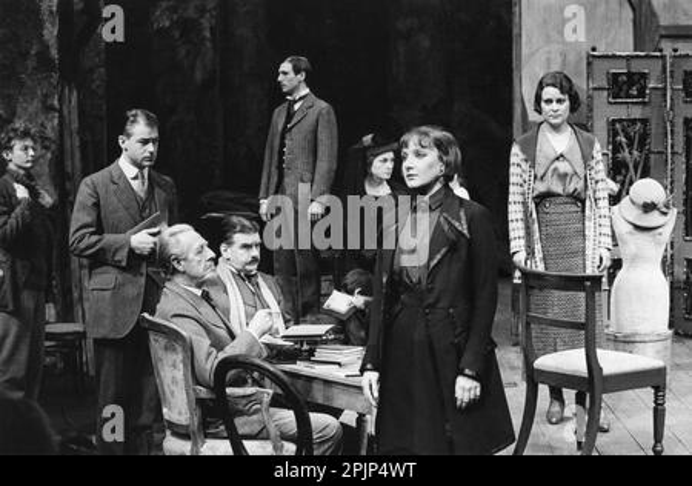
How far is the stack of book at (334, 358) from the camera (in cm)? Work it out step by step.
Opposite edges: (297, 361), (360, 366)
Physical size ~ 25.6 cm
Apparent size = sqrt((360 - 297)**2 + (366 - 361)**2) = 63 px
Focal length ~ 2180 px
Depth = focal length * physical size / apparent size = 2180 * 25.6 / 63 = 885.8 cm
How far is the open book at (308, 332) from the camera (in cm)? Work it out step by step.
Opposite edges: (284, 331), (332, 330)
Physical size ~ 19.7 cm
Apparent size = sqrt((332 - 284)**2 + (331 - 330)**2) = 48 px
Depth = focal length * physical size / apparent size = 2180 * 19.7 / 48 = 894.7 cm
